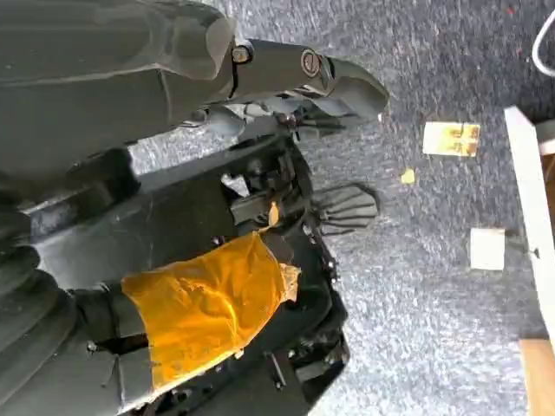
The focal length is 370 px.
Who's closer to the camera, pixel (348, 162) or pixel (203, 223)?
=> pixel (203, 223)
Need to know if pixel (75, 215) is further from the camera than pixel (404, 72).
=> no
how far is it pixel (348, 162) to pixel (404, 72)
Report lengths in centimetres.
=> 17.4 centimetres
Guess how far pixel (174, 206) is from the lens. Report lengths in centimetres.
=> 26.3 centimetres
